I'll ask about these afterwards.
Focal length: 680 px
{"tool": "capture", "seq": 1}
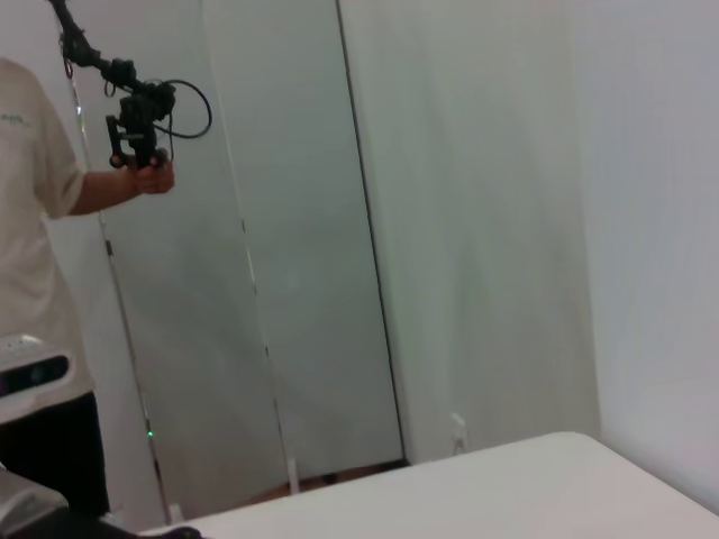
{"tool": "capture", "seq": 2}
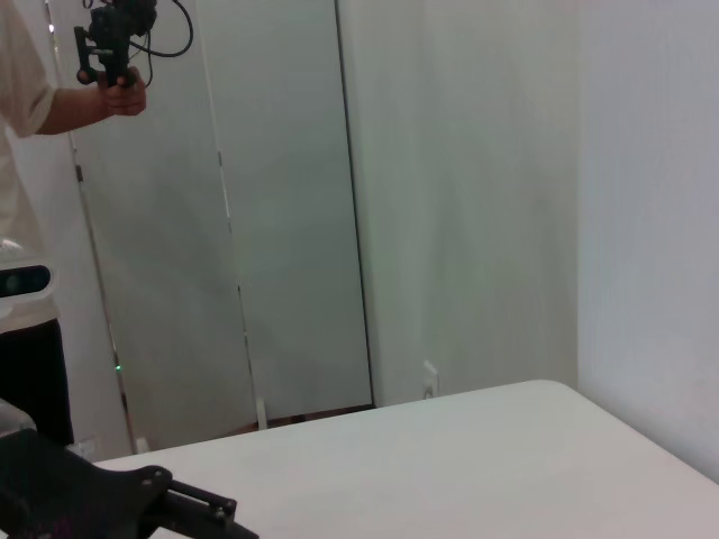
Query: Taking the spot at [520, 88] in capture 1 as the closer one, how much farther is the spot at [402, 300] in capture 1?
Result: That's about 0.52 m.
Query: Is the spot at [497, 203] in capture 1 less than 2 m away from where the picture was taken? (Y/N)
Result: Y
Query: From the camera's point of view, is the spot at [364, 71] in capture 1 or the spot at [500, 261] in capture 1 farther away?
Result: It's the spot at [364, 71] in capture 1.
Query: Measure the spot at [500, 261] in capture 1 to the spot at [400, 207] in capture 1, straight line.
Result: Straight line: 0.34 m.
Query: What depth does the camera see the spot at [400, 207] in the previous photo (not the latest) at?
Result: Roughly 1.33 m from the viewpoint.
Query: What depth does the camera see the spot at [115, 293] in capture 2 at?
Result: Approximately 1.48 m.
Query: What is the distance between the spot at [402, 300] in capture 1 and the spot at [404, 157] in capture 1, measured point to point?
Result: That's roughly 0.31 m.
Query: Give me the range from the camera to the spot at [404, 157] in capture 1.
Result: Approximately 1.26 m.
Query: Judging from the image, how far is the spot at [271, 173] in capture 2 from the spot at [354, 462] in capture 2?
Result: Straight line: 0.94 m.
